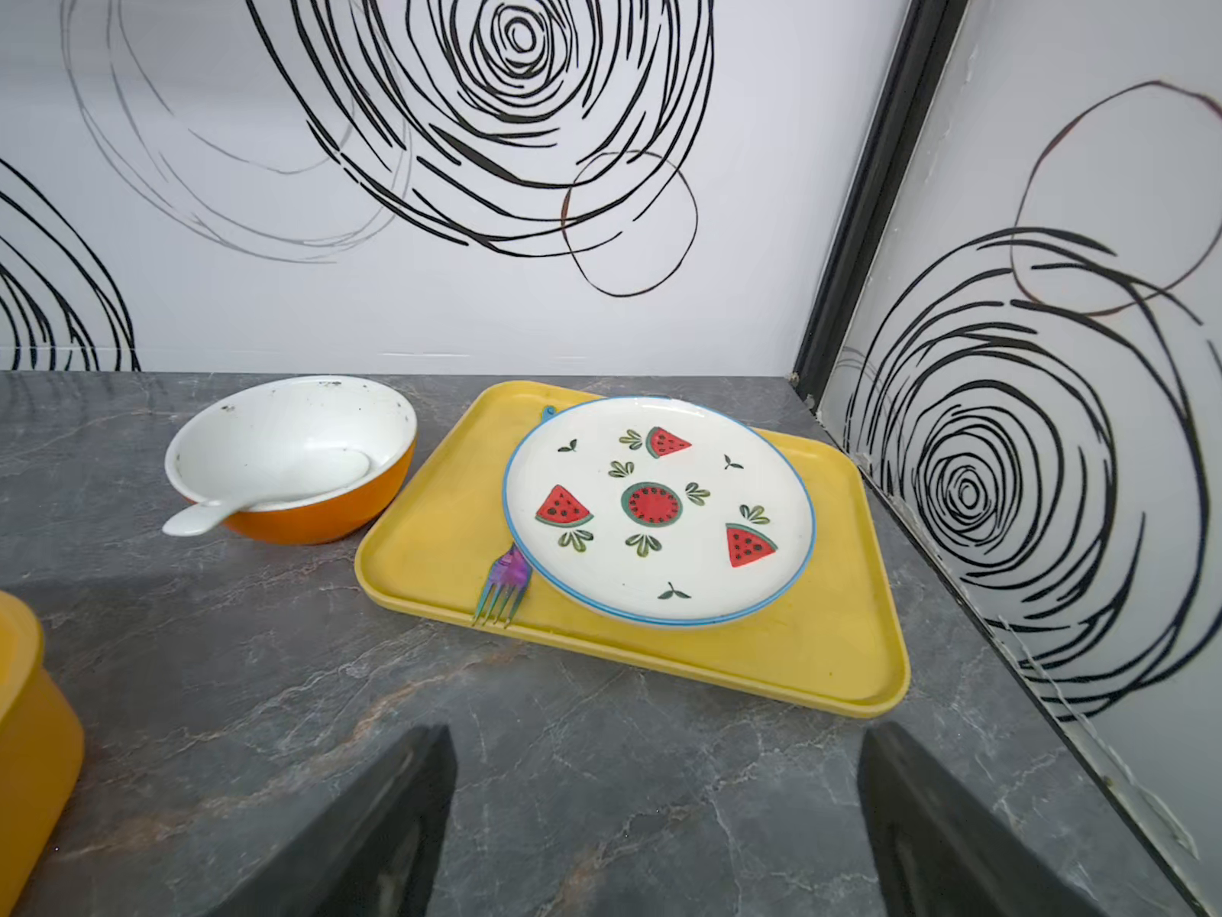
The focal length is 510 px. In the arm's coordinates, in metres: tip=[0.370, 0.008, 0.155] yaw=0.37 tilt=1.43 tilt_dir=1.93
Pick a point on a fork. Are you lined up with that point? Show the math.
Fork: at (502, 587)
Spot straight below the gripper: below the picture
Offset right in the picture ≈ -0.076 m
Offset up in the picture ≈ 0.147 m
Picture right, in the arm's axes = (cos(yaw), sin(yaw)) = (cos(0.37), sin(0.37)) = (0.932, 0.362)
Picture up, in the arm's axes = (-sin(yaw), cos(yaw)) = (-0.362, 0.932)
Move = offset right × picture right + offset up × picture up = -0.076 × (0.932, 0.362) + 0.147 × (-0.362, 0.932) = (-0.124, 0.109) m
Goal = tip + move = (0.370, 0.008) + (-0.124, 0.109) = (0.246, 0.117) m
Distance to move = √((-0.124)² + 0.109²) = 0.165 m
Lined up (within 0.02 m)? 0.165 ≥ 0.02, so no
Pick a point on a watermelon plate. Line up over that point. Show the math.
Watermelon plate: at (655, 509)
Spot straight below the gripper: below the picture
Offset right in the picture ≈ 0.009 m
Offset up in the picture ≈ 0.216 m
Picture right, in the arm's axes = (cos(yaw), sin(yaw)) = (cos(0.37), sin(0.37)) = (0.932, 0.362)
Picture up, in the arm's axes = (-sin(yaw), cos(yaw)) = (-0.362, 0.932)
Move = offset right × picture right + offset up × picture up = 0.009 × (0.932, 0.362) + 0.216 × (-0.362, 0.932) = (-0.070, 0.205) m
Goal = tip + move = (0.370, 0.008) + (-0.070, 0.205) = (0.300, 0.213) m
Distance to move = √((-0.070)² + 0.205²) = 0.217 m
Already lined up (within 0.02 m)? 0.217 ≥ 0.02, so no
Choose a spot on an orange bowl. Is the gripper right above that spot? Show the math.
Orange bowl: at (277, 424)
Spot straight below the gripper: below the picture
Offset right in the picture ≈ -0.228 m
Offset up in the picture ≈ 0.217 m
Picture right, in the arm's axes = (cos(yaw), sin(yaw)) = (cos(0.37), sin(0.37)) = (0.932, 0.362)
Picture up, in the arm's axes = (-sin(yaw), cos(yaw)) = (-0.362, 0.932)
Move = offset right × picture right + offset up × picture up = -0.228 × (0.932, 0.362) + 0.217 × (-0.362, 0.932) = (-0.291, 0.120) m
Goal = tip + move = (0.370, 0.008) + (-0.291, 0.120) = (0.079, 0.128) m
Distance to move = √((-0.291)² + 0.120²) = 0.315 m
Lined up (within 0.02 m)? 0.315 ≥ 0.02, so no
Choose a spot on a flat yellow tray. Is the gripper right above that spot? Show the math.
Flat yellow tray: at (825, 660)
Spot straight below the gripper: below the picture
Offset right in the picture ≈ 0.106 m
Offset up in the picture ≈ 0.124 m
Picture right, in the arm's axes = (cos(yaw), sin(yaw)) = (cos(0.37), sin(0.37)) = (0.932, 0.362)
Picture up, in the arm's axes = (-sin(yaw), cos(yaw)) = (-0.362, 0.932)
Move = offset right × picture right + offset up × picture up = 0.106 × (0.932, 0.362) + 0.124 × (-0.362, 0.932) = (0.054, 0.154) m
Goal = tip + move = (0.370, 0.008) + (0.054, 0.154) = (0.424, 0.162) m
Distance to move = √(0.054² + 0.154²) = 0.163 m
Lined up (within 0.02 m)? 0.163 ≥ 0.02, so no
